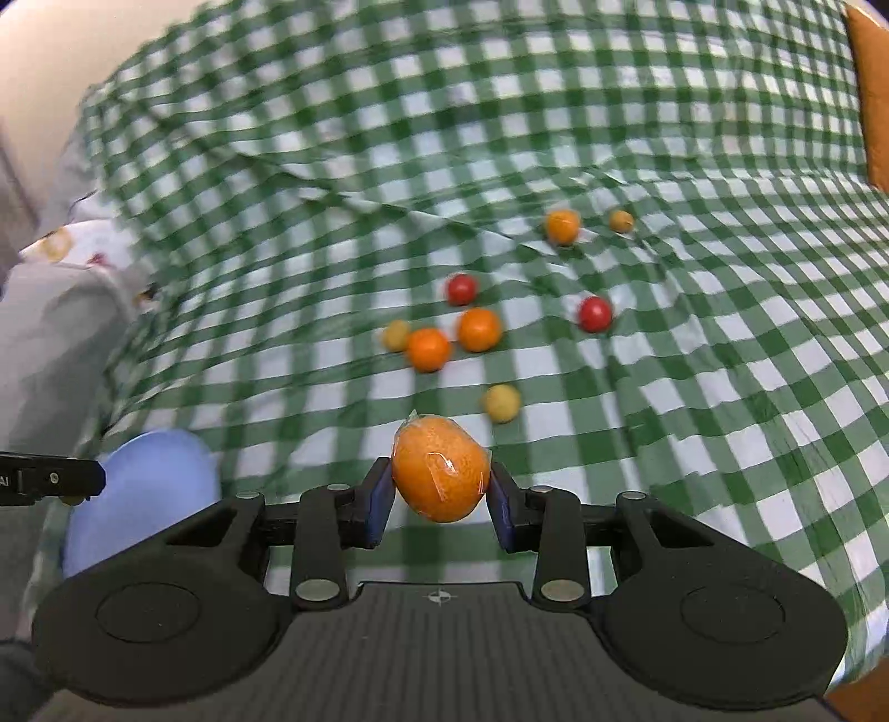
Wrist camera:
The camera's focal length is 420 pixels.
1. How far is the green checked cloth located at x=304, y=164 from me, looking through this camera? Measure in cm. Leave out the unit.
48.2
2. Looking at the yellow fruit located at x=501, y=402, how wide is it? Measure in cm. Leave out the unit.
2.7
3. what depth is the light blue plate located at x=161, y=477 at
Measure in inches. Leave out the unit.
12.1
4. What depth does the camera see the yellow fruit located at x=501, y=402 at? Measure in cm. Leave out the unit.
29.4
